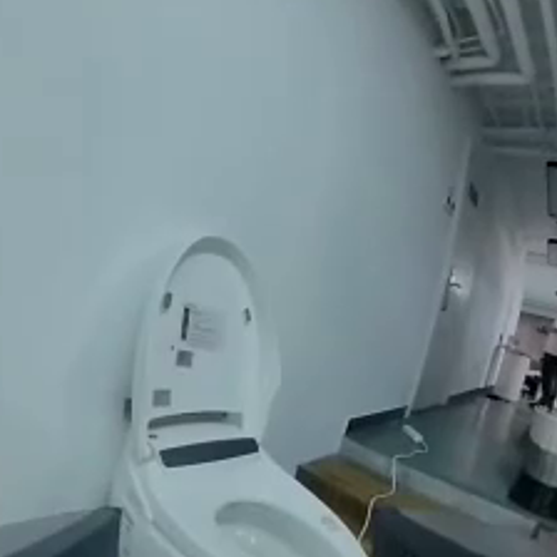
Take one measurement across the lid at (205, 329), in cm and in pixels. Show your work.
True size: about 47.2 cm
Opposite edges: (205, 237), (205, 423)
Size in the image = 423 - 237 = 186 px
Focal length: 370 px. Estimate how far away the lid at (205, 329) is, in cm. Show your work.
Distance = focal length * true size / size in the image = 370 * 47.2 / 186 = 93.9 cm
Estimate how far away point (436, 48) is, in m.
1.704
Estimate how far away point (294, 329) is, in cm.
133.9
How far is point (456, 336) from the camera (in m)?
3.036
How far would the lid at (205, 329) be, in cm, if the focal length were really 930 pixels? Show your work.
Distance = focal length * true size / size in the image = 930 * 47.2 / 186 = 236.0 cm
